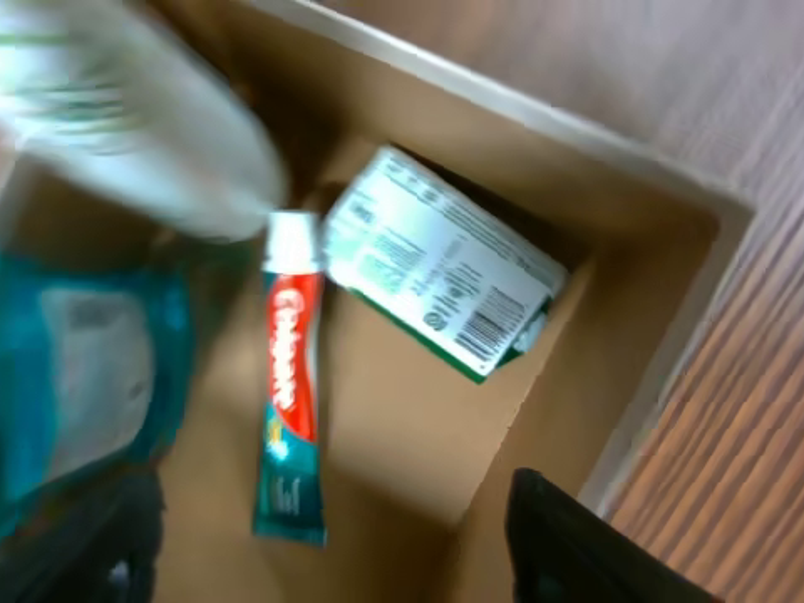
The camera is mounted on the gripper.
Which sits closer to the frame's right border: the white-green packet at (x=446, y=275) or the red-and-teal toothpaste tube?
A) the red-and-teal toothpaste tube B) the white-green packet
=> B
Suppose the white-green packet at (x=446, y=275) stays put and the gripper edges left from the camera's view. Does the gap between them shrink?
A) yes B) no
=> B
